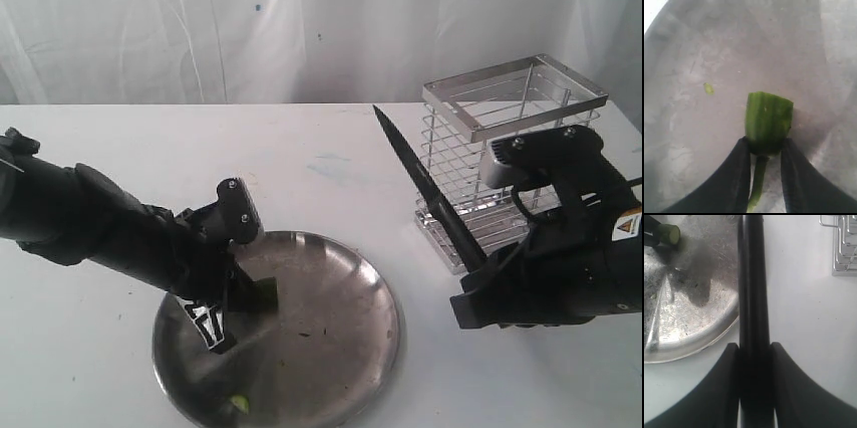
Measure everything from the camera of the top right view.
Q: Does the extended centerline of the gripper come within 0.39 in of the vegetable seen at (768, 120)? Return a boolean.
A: False
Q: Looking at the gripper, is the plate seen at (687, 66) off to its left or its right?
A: Left.
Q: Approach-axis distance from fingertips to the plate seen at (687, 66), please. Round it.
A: 4 cm.
